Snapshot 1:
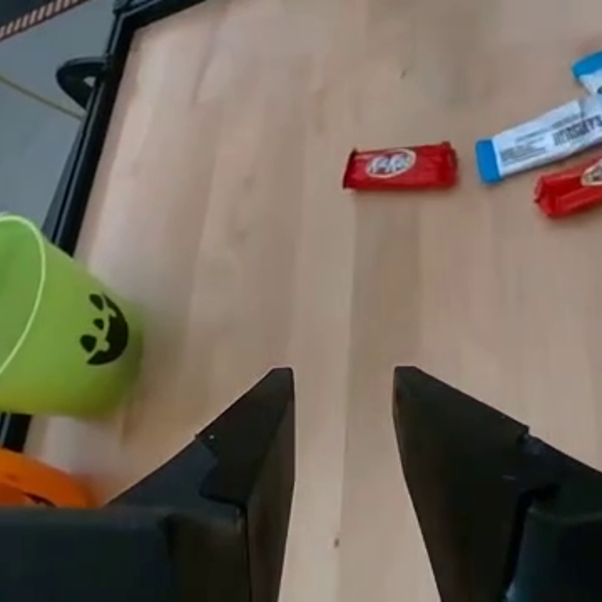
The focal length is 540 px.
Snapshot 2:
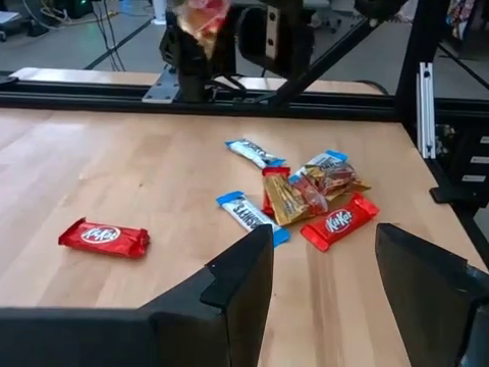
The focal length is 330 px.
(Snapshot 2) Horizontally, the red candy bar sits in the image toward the left.
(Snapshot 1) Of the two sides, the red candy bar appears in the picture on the right.
